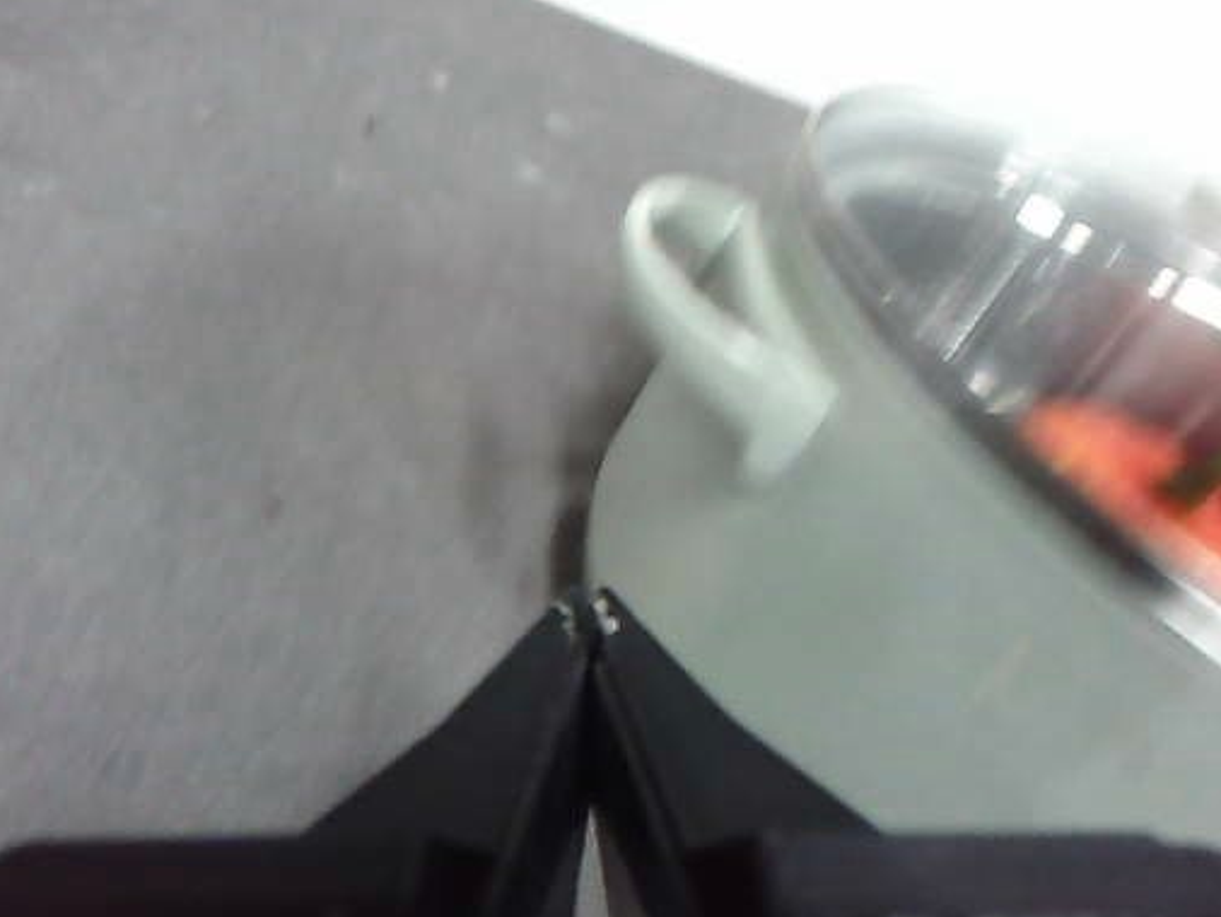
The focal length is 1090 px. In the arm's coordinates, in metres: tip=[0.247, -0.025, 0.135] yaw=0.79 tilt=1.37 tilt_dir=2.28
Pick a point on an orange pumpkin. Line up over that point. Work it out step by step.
Orange pumpkin: at (1152, 486)
Spot straight below the gripper: below the image
Offset right in the image ≈ 0.177 m
Offset up in the image ≈ 0.145 m
Image right, in the arm's axes = (cos(yaw), sin(yaw)) = (cos(0.79), sin(0.79)) = (0.704, 0.710)
Image up, in the arm's axes = (-sin(yaw), cos(yaw)) = (-0.710, 0.704)
Move = offset right * image right + offset up * image up = 0.177 * (0.704, 0.710) + 0.145 * (-0.710, 0.704) = (0.022, 0.228) m
New position = tip + move = (0.247, -0.025) + (0.022, 0.228) = (0.269, 0.203) m
Distance to move = sqrt(0.022^2 + 0.228^2) = 0.229 m
Lined up before the move (within 0.02 m)? 0.229 >= 0.02, so no
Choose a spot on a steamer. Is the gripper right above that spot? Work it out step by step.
Steamer: at (881, 599)
Spot straight below the gripper: below the image
Offset right in the image ≈ 0.069 m
Offset up in the image ≈ 0.056 m
Image right, in the arm's axes = (cos(yaw), sin(yaw)) = (cos(0.79), sin(0.79)) = (0.704, 0.710)
Image up, in the arm's axes = (-sin(yaw), cos(yaw)) = (-0.710, 0.704)
Move = offset right * image right + offset up * image up = 0.069 * (0.704, 0.710) + 0.056 * (-0.710, 0.704) = (0.009, 0.088) m
New position = tip + move = (0.247, -0.025) + (0.009, 0.088) = (0.256, 0.063) m
Distance to move = sqrt(0.009^2 + 0.088^2) = 0.088 m
Lined up (within 0.02 m)? 0.088 >= 0.02, so no
